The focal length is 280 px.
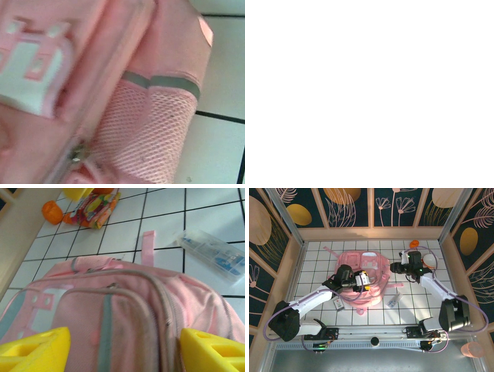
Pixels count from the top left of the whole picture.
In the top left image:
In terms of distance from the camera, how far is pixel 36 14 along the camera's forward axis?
26.0 cm

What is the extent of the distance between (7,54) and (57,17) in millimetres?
57

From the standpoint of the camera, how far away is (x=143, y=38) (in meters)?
0.249

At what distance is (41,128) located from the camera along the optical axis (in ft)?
0.685

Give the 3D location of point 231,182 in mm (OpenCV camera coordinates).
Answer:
(86, 72, 231)

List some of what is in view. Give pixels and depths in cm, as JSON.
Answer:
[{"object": "bag", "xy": [9, 87], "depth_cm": 22.8}]

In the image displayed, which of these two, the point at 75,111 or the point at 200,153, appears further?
the point at 200,153

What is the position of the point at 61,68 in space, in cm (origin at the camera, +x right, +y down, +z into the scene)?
(-4.7, -1.8, 21.7)

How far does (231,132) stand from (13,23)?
0.723 ft

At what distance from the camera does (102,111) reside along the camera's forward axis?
21.4 cm

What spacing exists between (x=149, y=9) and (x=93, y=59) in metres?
0.068

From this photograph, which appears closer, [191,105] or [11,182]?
[11,182]

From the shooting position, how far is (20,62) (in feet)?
0.773

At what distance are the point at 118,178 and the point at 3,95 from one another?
116mm

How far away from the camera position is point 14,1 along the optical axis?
0.278 metres

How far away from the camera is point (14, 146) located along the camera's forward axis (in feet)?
0.663

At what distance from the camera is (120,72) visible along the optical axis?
0.225m

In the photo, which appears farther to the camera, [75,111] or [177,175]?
[177,175]
